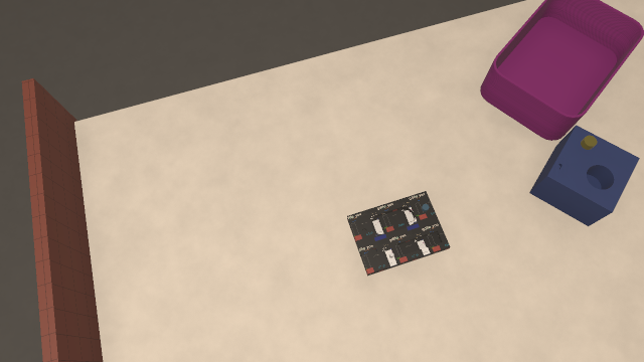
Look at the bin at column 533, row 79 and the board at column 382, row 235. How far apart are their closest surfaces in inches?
8.9 inches.
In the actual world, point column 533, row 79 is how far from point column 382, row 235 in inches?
17.1 inches.
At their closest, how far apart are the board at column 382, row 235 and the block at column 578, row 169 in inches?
6.8 inches.
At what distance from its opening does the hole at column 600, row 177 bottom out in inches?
1.6 inches.
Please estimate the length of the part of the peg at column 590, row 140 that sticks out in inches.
0.5 inches.
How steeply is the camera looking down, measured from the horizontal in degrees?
68 degrees.
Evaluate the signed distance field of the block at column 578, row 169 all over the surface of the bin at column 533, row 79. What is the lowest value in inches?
0.4 inches.
